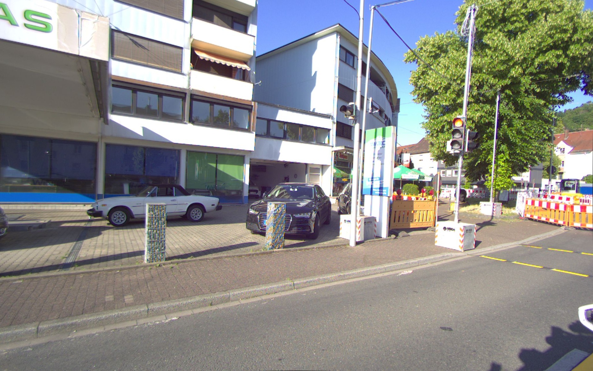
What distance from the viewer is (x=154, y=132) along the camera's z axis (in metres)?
14.9

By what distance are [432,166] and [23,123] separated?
71258 millimetres

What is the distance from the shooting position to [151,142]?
1548cm

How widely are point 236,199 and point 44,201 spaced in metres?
8.78

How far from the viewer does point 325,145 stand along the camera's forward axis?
2132cm

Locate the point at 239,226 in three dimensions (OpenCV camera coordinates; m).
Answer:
(-1.81, 1.14, 9.28)

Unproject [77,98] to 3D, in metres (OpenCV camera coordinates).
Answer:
(-7.70, -2.97, 10.58)

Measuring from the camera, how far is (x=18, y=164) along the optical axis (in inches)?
508

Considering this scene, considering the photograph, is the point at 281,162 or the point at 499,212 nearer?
the point at 499,212

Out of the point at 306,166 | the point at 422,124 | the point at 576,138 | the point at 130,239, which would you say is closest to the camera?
the point at 130,239

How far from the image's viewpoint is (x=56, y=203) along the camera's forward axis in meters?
13.1

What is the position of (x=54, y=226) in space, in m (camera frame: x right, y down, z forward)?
(-6.81, 1.05, 8.49)

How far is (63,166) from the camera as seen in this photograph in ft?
45.0

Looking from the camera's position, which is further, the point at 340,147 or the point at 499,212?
the point at 340,147

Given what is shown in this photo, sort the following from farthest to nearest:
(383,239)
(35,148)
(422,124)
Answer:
(422,124) → (35,148) → (383,239)

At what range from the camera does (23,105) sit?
12.2 m

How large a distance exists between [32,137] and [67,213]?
4.44 meters

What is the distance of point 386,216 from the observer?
1050 centimetres

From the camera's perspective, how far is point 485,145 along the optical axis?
1668cm

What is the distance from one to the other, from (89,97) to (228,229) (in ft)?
22.2

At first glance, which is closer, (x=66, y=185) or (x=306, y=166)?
(x=66, y=185)

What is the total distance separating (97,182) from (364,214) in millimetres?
12818

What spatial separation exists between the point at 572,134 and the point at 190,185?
309 feet
